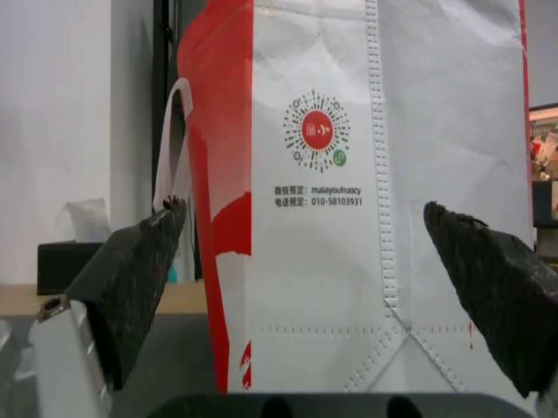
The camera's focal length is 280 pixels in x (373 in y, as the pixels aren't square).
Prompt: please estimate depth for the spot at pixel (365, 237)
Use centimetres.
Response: I'd say 18.2 cm.

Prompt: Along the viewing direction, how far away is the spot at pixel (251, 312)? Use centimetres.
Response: I'd say 18.2 cm.

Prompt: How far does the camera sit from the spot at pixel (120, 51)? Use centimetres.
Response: The camera is 87.1 cm from the spot at pixel (120, 51).

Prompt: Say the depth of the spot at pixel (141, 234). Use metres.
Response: Looks like 0.091 m.

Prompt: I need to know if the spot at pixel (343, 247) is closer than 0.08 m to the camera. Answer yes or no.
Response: no

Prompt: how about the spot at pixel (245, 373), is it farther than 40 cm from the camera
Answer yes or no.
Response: no

